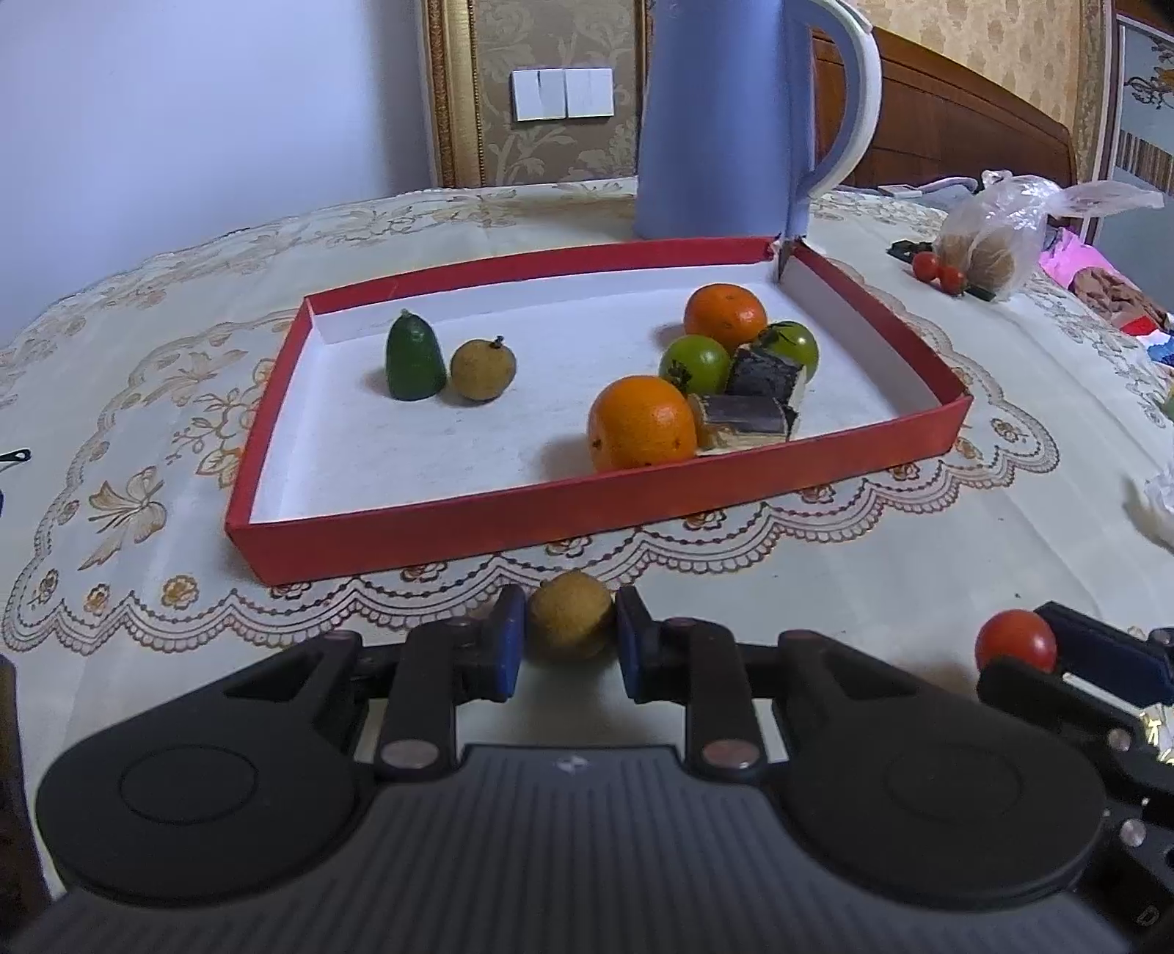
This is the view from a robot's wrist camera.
Input: Suppose someone exchanges the positions of the dark green fruit at (413, 365) and the blue kettle; where would the dark green fruit at (413, 365) sit relative to the blue kettle in the photo, right or left?
Output: right
Input: Which direction of camera yaw, right or left, would take the red tray at (352, 478) farther from the middle of the image?
Output: right
Input: In a horizontally mirrored copy of this shot, the blue kettle sits on which side of the dark green fruit at (413, 365), left or right?
Output: left
Input: If the left and right halves of the photo were swapped, would the part of the plastic bag at (992, 236) end up in the right half?
Output: no
